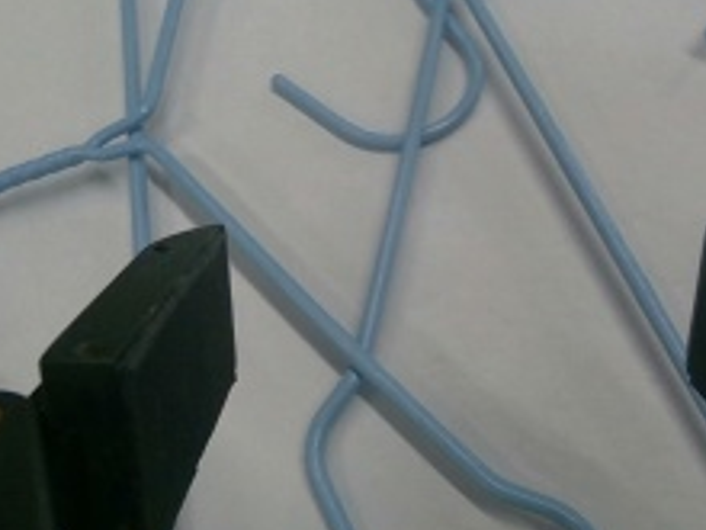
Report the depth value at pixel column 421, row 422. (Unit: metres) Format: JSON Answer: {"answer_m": 0.160}
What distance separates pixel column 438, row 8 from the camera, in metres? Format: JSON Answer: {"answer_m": 0.211}
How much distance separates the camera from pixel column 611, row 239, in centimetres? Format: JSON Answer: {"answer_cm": 17.1}
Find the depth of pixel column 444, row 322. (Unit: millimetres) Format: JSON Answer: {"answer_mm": 170}
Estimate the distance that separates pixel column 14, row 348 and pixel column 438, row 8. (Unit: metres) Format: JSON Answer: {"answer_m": 0.154}
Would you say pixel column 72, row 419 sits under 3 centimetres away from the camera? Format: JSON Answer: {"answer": false}
